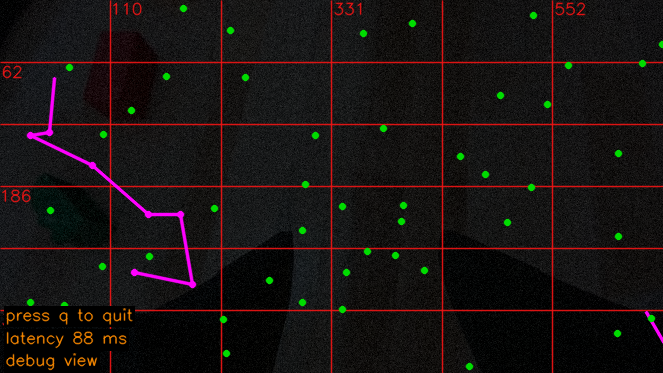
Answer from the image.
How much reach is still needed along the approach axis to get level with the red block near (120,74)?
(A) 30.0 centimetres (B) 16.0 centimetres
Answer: (B) 16.0 centimetres
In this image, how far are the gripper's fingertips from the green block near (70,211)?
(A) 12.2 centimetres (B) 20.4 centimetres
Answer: (B) 20.4 centimetres
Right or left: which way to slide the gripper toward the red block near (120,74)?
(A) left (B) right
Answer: (A) left
